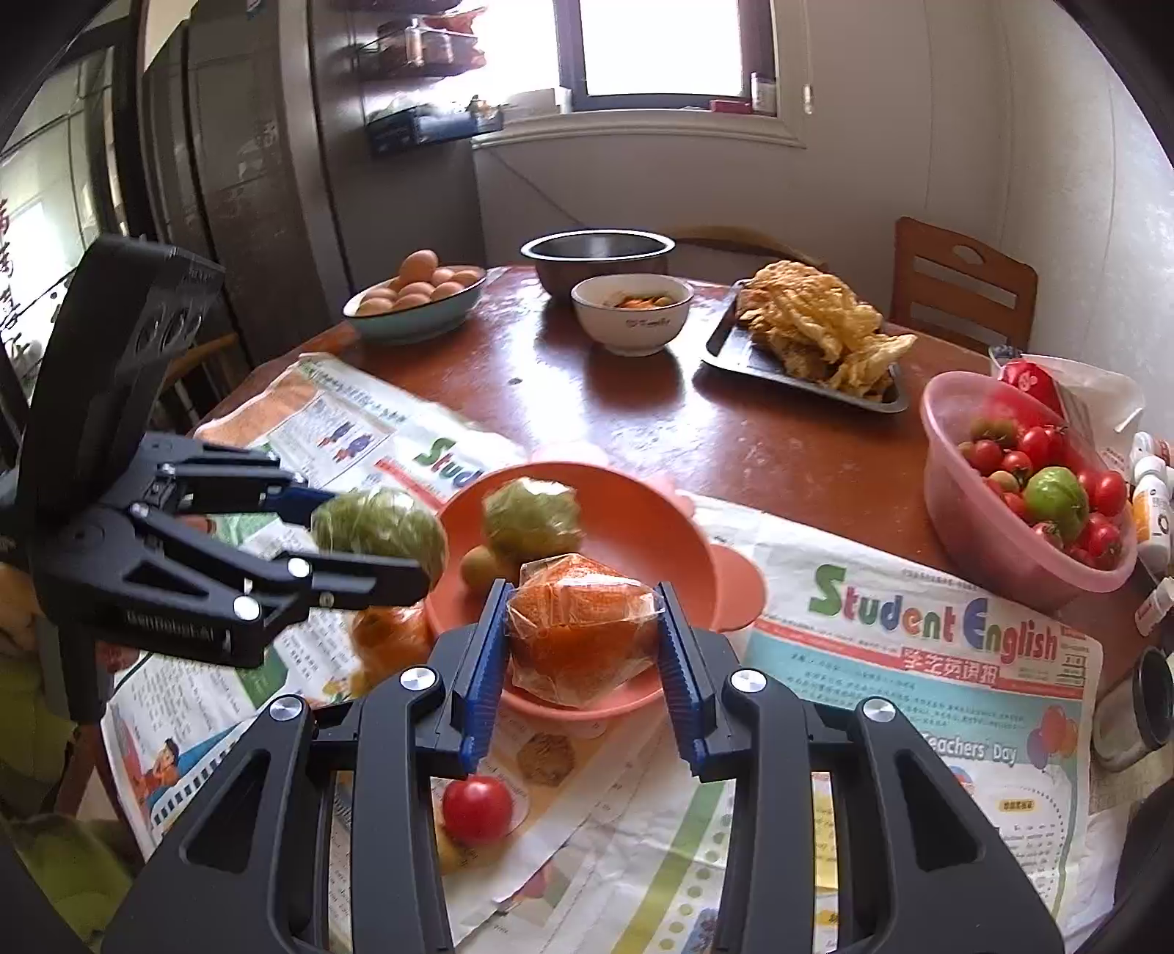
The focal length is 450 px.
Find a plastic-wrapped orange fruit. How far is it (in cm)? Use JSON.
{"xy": [580, 621], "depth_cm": 9.9}
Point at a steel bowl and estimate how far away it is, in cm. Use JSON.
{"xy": [564, 260], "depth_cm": 45.1}
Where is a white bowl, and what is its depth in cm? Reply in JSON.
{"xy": [629, 332], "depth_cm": 37.9}
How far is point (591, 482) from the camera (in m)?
0.258
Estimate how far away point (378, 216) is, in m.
0.801
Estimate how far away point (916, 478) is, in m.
0.271
